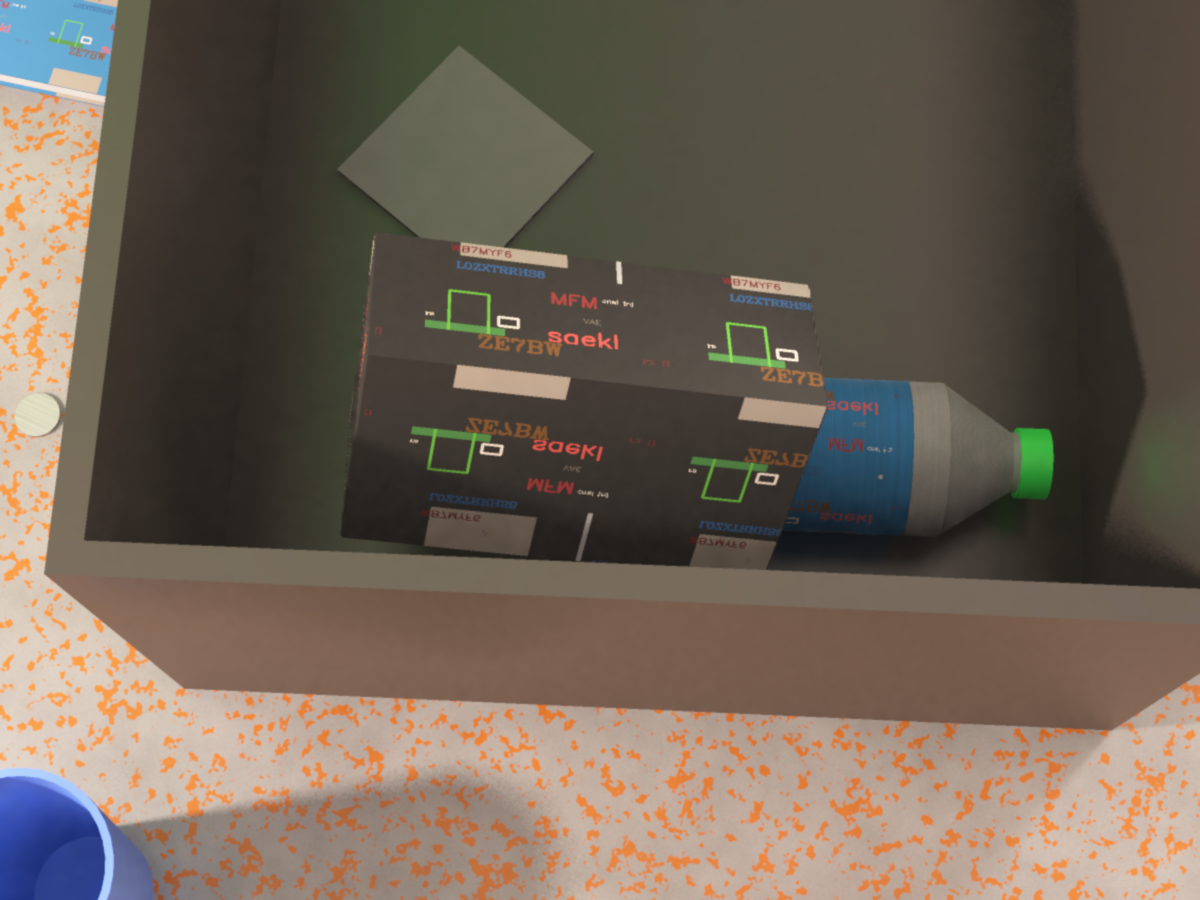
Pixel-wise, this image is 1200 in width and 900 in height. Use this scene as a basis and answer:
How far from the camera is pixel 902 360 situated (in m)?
0.905

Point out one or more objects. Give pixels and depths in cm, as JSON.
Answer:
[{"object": "box", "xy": [578, 407], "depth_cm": 71.0}]

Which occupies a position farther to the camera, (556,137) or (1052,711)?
(556,137)

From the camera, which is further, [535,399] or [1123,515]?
[1123,515]

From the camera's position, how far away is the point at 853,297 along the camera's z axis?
0.914 m

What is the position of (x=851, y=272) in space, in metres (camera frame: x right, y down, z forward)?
(0.115, -0.081, 0.917)

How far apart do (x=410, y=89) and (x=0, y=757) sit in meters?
0.356

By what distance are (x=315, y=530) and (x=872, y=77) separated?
33.6 cm

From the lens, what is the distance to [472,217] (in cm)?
92.3

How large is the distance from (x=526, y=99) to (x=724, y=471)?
0.915 feet

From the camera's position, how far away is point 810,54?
3.114 feet

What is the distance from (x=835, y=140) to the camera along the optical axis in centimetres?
93.6

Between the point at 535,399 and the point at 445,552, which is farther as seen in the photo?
the point at 445,552

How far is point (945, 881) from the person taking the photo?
842 millimetres

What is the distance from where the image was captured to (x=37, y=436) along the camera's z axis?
90.1cm

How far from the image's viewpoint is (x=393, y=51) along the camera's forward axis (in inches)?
37.48

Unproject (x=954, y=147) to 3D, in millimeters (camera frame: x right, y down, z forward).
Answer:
(165, -141, 935)

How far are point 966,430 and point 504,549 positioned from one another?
206mm
